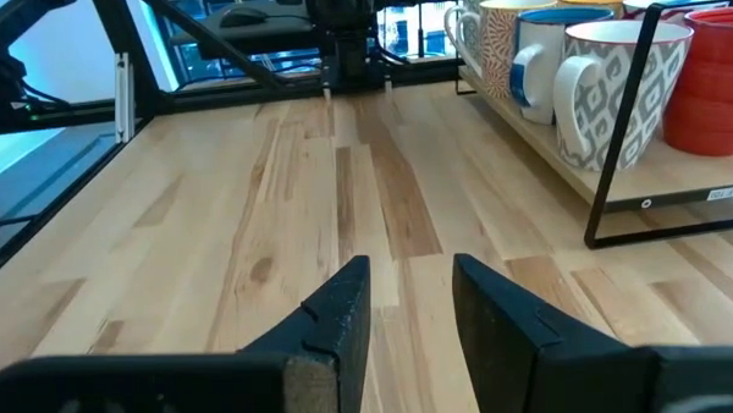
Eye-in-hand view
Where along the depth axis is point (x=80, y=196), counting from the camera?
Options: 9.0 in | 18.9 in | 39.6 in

18.9 in

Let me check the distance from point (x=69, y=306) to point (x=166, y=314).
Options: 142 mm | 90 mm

90 mm

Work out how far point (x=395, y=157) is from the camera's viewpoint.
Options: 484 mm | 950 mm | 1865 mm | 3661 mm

484 mm

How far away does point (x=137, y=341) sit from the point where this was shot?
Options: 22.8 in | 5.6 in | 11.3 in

11.3 in

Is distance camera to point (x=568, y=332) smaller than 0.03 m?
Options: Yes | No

No

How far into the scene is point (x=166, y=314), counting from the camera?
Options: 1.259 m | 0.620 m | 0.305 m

0.305 m

